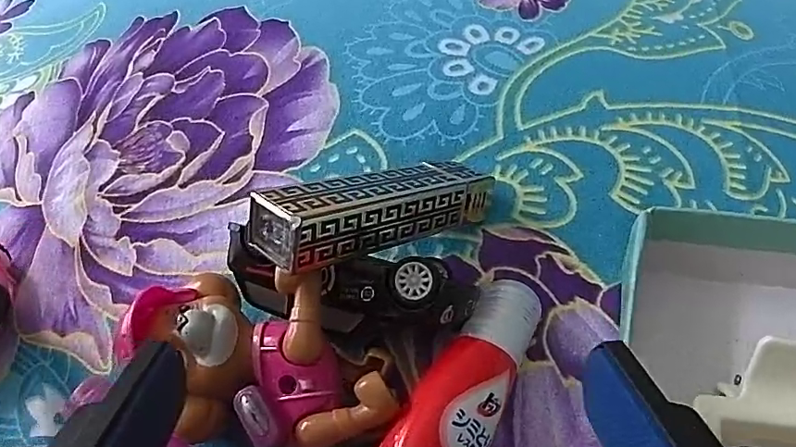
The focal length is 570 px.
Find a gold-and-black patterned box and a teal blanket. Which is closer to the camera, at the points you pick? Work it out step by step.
Gold-and-black patterned box: at (374, 220), depth ≈ 15.0 cm
Teal blanket: at (402, 77), depth ≈ 23.1 cm
Depths: 15.0 < 23.1
Closer to the camera: gold-and-black patterned box
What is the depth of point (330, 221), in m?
0.14
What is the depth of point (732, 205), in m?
0.17
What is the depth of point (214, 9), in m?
0.29
